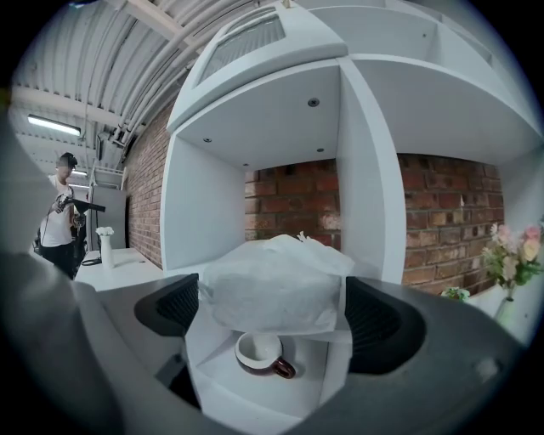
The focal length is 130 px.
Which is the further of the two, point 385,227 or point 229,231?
point 229,231

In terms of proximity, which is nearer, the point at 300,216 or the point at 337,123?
the point at 337,123

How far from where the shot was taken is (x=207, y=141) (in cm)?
20.6

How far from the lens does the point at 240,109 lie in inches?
5.53

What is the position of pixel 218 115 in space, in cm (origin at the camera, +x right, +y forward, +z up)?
(-7.2, 14.9, 14.0)

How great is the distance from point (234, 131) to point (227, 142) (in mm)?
36

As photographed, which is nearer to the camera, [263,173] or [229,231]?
[229,231]

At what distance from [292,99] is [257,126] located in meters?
0.070

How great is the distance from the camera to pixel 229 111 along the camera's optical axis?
143 millimetres

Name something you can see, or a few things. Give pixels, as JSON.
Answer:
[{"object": "cup", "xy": [260, 354]}]

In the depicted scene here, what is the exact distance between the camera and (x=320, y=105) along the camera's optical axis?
5.14 inches

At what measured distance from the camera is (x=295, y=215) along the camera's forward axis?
1.301ft

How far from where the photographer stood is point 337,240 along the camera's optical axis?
0.345m

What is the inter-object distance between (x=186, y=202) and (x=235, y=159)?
0.153 metres

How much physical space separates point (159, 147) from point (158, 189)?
458 mm

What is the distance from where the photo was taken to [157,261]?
795 mm

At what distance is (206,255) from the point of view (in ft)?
0.774

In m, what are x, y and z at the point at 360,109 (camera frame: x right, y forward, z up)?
(0.071, 0.070, 0.082)
